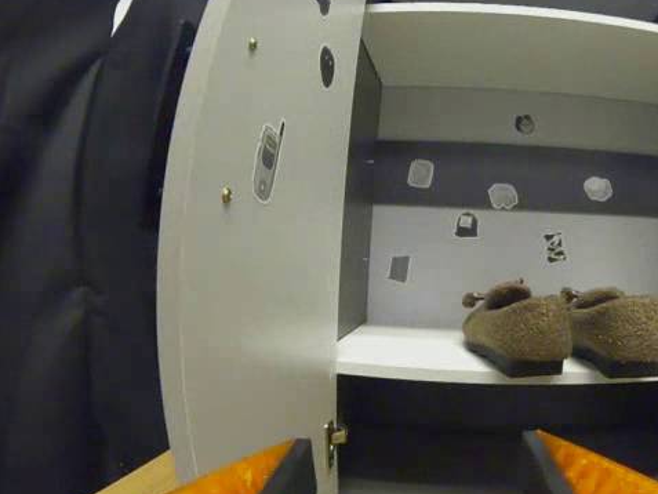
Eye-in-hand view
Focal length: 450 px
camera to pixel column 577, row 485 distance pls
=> From the look of it, pixel column 577, row 485 is 3.8 inches from the camera.
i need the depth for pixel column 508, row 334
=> Pixel column 508, row 334 lies at roughly 15.8 inches from the camera.
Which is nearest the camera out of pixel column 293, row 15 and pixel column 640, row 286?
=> Between pixel column 293, row 15 and pixel column 640, row 286, the one closer to the camera is pixel column 293, row 15.
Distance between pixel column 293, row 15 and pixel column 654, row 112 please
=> In the real scene, pixel column 293, row 15 and pixel column 654, row 112 are separated by 25.8 inches, point to point.
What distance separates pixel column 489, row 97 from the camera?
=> Seen from the camera, pixel column 489, row 97 lies at a depth of 26.0 inches.
